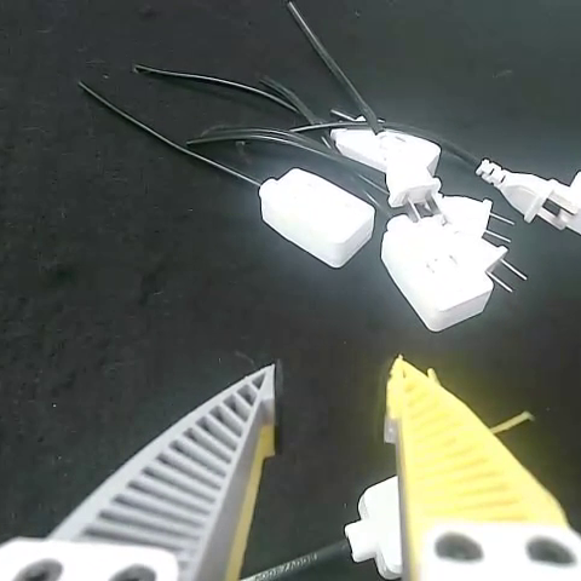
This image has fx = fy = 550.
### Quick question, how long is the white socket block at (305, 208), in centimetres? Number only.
6

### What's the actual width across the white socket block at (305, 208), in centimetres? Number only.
3

